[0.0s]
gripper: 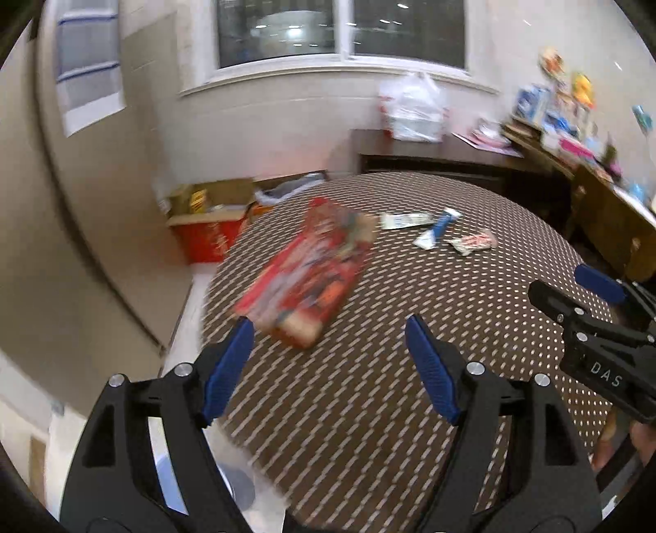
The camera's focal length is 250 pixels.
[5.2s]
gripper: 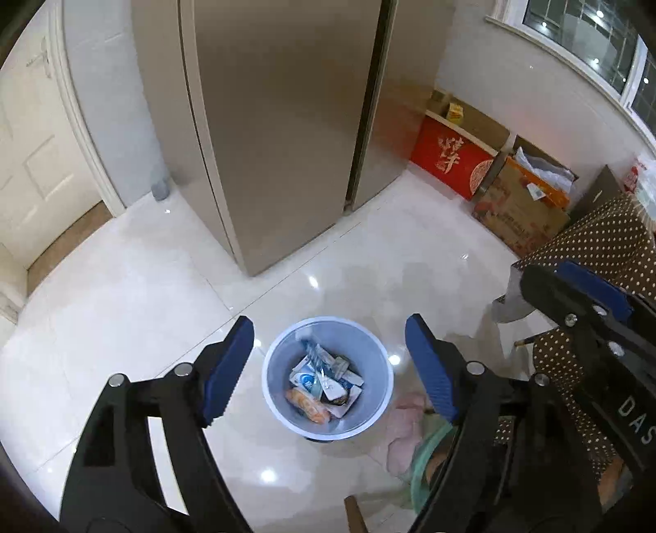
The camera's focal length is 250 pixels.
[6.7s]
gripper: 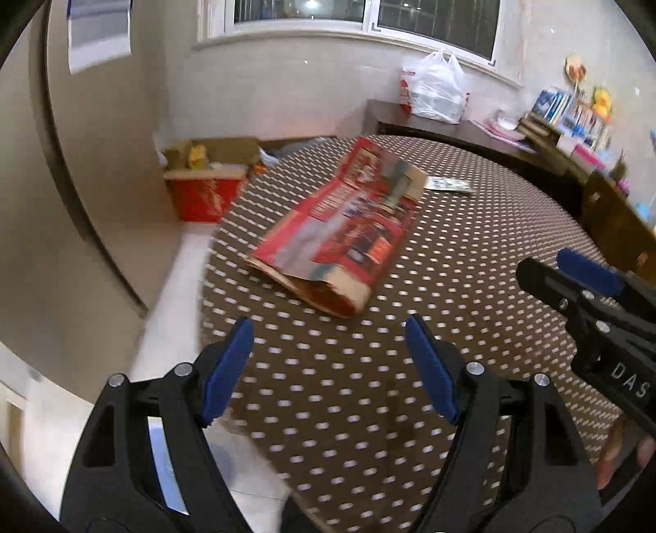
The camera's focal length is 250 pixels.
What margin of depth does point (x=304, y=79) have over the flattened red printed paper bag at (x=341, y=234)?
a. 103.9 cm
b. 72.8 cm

b. 72.8 cm

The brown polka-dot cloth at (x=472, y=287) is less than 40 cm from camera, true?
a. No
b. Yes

b. Yes

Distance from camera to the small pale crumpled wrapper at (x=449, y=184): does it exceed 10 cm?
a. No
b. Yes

b. Yes

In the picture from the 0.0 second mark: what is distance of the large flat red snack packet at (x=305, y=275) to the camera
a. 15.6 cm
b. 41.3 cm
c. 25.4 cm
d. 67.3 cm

c. 25.4 cm

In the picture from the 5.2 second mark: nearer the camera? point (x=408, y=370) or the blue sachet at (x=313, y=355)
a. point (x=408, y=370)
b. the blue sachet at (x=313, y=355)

b. the blue sachet at (x=313, y=355)

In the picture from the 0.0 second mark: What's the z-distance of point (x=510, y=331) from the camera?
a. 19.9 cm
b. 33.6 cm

a. 19.9 cm

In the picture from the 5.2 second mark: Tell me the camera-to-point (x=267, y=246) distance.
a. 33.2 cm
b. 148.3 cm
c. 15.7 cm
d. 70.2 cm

d. 70.2 cm

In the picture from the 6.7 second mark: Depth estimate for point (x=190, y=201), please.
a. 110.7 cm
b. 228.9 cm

a. 110.7 cm

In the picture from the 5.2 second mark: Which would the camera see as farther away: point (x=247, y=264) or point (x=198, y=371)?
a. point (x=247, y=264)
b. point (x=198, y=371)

a. point (x=247, y=264)

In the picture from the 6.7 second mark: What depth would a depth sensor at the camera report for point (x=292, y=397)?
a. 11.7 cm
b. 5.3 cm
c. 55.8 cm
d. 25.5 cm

a. 11.7 cm

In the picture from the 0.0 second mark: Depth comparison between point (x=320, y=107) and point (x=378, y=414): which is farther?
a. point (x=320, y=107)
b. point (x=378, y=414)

a. point (x=320, y=107)

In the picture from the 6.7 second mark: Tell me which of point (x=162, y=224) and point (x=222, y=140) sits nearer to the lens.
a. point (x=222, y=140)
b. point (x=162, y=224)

b. point (x=162, y=224)

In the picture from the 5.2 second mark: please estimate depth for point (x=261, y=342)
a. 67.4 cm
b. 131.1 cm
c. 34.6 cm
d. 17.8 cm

a. 67.4 cm

